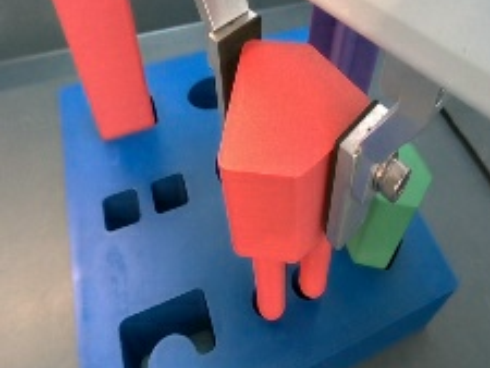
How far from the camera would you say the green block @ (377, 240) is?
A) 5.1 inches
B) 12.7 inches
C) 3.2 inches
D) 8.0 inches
D
